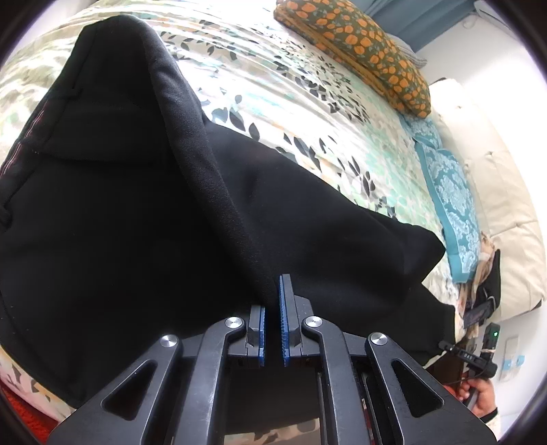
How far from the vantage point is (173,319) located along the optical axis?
113 mm

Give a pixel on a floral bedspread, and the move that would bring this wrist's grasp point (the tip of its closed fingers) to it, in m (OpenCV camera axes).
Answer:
(290, 103), offset (0.037, -0.258, 0.204)

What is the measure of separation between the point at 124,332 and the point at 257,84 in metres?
0.380

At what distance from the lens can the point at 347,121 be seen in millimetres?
455

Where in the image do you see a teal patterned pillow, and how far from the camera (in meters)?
[451, 199], 0.646 meters

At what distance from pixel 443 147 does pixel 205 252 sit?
1455mm

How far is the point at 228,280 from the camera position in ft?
0.424

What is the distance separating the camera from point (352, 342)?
2.67 inches

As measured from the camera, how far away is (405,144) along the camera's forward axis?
708mm

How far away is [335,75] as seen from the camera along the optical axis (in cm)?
60.0

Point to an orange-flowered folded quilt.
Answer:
[359, 45]

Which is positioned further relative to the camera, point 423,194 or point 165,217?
point 423,194

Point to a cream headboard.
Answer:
[506,205]

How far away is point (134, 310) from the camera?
4.08 inches

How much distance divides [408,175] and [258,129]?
0.560m

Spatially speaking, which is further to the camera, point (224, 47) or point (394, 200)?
point (394, 200)

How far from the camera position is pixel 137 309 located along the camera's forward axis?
0.344 ft

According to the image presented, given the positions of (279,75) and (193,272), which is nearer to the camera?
(193,272)

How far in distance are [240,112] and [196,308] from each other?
247 millimetres

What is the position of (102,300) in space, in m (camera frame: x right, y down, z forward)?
(-0.105, 0.045, 0.094)

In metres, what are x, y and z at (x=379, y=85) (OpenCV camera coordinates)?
(0.554, -0.717, 0.788)
